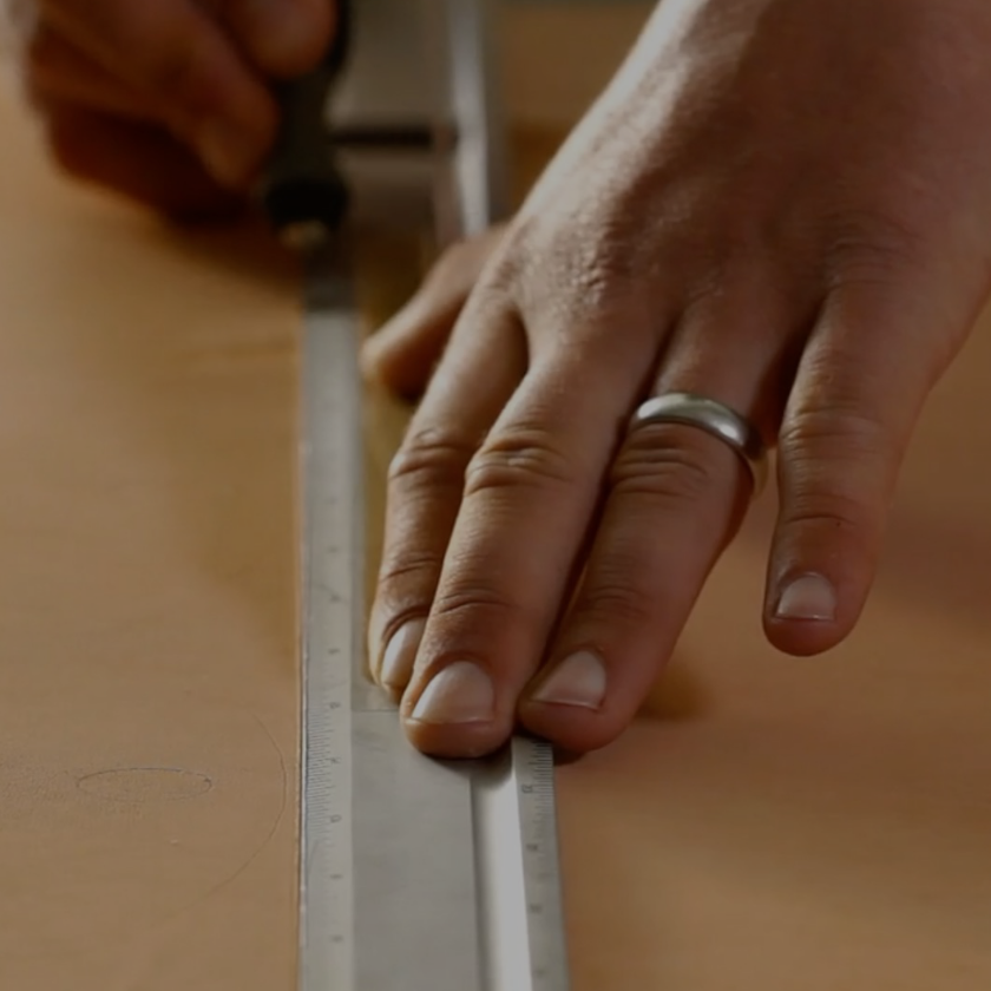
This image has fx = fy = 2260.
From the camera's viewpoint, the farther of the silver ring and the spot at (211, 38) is the spot at (211, 38).
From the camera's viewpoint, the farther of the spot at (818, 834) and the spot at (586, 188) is the spot at (586, 188).
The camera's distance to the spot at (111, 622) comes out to 14.5 inches.
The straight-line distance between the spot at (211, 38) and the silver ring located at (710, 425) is 6.8 inches.
